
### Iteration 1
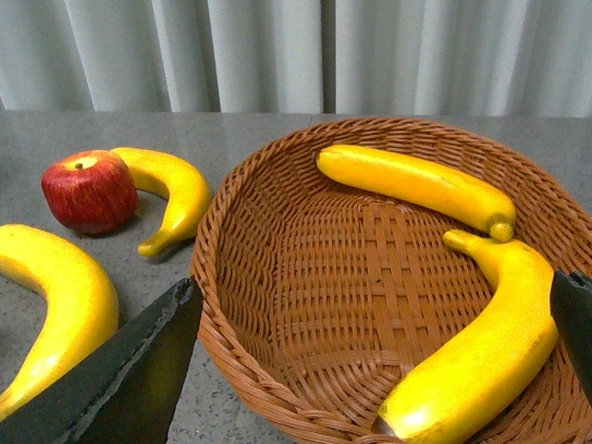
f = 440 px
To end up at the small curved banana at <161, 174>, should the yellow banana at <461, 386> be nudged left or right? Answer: left

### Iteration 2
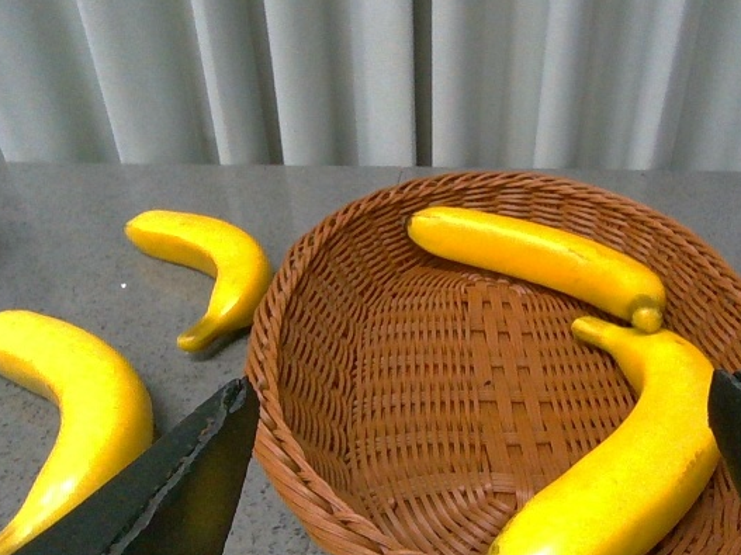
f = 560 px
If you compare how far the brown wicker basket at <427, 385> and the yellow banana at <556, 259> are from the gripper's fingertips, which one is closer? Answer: the brown wicker basket
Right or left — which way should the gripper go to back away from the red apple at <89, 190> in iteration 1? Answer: right
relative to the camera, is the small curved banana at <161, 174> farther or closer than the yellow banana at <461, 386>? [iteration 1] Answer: farther
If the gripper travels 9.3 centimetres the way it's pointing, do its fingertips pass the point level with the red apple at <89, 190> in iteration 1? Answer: no
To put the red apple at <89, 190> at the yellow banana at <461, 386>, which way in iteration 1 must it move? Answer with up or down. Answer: down
